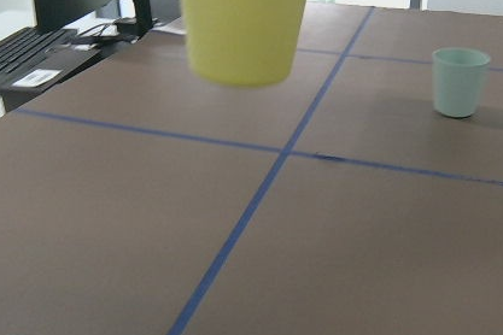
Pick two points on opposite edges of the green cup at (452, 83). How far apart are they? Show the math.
Actual size ≈ 7.0 cm
Opposite edges: (433, 83), (483, 83)
Apparent size = 483 - 433 = 50 px
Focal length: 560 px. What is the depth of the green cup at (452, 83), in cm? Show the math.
Distance from the camera = focal length × actual size / apparent size = 560 × 7.0 / 50 = 78.4 cm
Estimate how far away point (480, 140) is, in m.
0.78
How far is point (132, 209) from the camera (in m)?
0.61
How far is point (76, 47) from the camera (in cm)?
120.9
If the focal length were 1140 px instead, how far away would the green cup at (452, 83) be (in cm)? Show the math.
Distance from the camera = focal length × actual size / apparent size = 1140 × 7.0 / 50 = 159.6 cm
